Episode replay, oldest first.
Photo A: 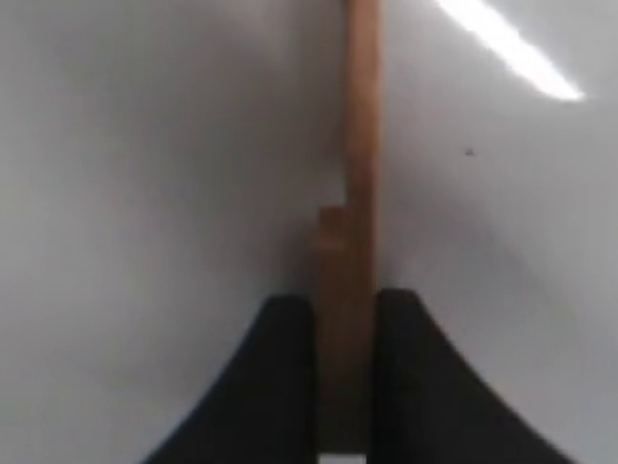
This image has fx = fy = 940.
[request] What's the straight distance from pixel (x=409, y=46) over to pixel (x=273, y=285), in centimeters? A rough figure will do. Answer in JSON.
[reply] {"result_cm": 4}
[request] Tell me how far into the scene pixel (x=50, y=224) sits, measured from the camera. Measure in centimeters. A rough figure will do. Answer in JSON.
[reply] {"result_cm": 12}
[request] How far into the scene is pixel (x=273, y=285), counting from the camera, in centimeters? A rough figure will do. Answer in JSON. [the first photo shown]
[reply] {"result_cm": 13}
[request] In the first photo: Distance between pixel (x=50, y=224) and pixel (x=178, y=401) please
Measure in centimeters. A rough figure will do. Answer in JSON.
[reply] {"result_cm": 3}
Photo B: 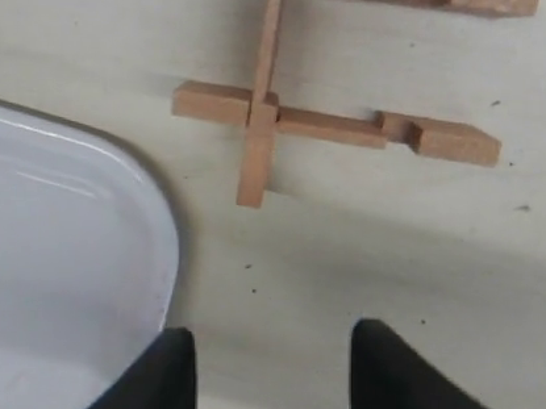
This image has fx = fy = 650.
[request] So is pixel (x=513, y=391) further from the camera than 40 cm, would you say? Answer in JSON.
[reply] {"result": false}
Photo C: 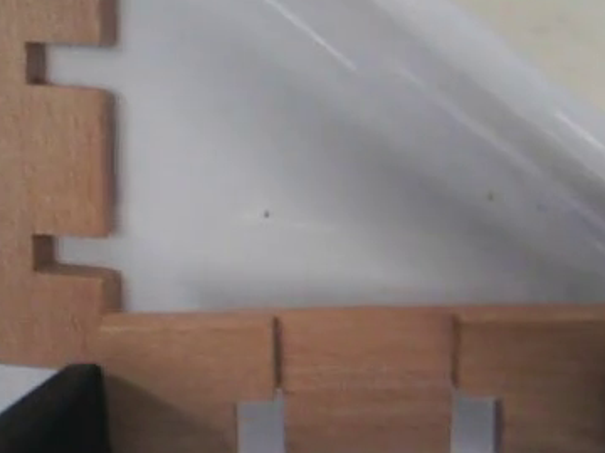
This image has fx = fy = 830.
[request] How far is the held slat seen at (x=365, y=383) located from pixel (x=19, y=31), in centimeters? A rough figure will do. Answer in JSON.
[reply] {"result_cm": 8}
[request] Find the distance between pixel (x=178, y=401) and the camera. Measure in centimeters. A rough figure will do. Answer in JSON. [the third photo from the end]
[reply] {"result_cm": 13}
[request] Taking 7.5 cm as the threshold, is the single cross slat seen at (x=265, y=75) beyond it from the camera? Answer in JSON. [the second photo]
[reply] {"result": true}
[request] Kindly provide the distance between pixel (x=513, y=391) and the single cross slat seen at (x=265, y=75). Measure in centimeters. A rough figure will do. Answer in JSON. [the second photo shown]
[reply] {"result_cm": 12}
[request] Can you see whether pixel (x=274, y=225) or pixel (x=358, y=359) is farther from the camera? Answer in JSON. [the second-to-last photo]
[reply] {"result": "pixel (x=274, y=225)"}
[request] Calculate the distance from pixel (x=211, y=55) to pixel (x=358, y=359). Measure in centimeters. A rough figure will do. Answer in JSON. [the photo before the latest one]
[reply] {"result_cm": 9}
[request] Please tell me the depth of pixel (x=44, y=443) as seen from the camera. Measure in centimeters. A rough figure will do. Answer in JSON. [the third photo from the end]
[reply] {"result_cm": 13}
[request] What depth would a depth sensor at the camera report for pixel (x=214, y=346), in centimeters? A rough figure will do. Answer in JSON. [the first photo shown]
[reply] {"result_cm": 13}
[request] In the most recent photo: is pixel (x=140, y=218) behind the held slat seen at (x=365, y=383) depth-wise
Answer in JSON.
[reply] {"result": true}
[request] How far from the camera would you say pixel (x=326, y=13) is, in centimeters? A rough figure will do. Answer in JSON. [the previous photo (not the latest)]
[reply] {"result_cm": 17}
